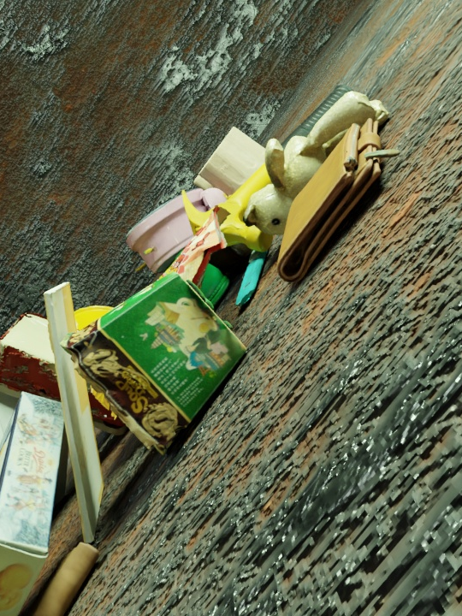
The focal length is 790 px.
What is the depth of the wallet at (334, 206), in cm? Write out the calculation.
Edge pixels: (378, 133), (276, 268)
Physical size ≈ 13.0 cm
Size in the image = √((378 - 276)² + (268 - 133)²) = 169 px
Distance from the camera = focal length × physical size / size in the image = 790 × 13.0 / 169 = 60.8 cm
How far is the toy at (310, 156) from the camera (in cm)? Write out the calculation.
Edge pixels: (362, 93), (243, 222)
Physical size ≈ 15.8 cm
Size in the image = √((362 - 243)² + (222 - 93)²) = 176 px
Distance from the camera = focal length × physical size / size in the image = 790 × 15.8 / 176 = 70.9 cm
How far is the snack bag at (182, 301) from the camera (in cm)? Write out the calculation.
Edge pixels: (97, 327), (215, 211)
Physical size ≈ 15.8 cm
Size in the image = √((215 - 97)² + (327 - 211)²) = 165 px
Distance from the camera = focal length × physical size / size in the image = 790 × 15.8 / 165 = 75.6 cm
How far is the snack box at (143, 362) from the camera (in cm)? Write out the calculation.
Edge pixels: (71, 334), (169, 445)
Physical size ≈ 11.6 cm
Size in the image = √((169 - 71)² + (445 - 334)²) = 148 px
Distance from the camera = focal length × physical size / size in the image = 790 × 11.6 / 148 = 61.9 cm
